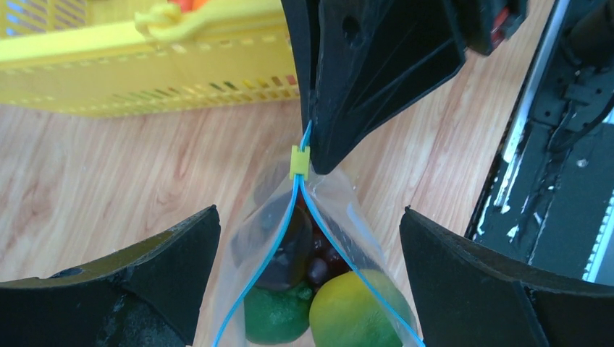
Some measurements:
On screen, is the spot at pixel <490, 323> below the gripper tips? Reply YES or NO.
YES.
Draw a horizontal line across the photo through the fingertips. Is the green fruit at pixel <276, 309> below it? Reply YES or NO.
YES.
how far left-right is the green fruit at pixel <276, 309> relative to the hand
26mm left to line up with the green fruit at pixel <276, 309>.
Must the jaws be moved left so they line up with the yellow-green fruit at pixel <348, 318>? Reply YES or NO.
NO
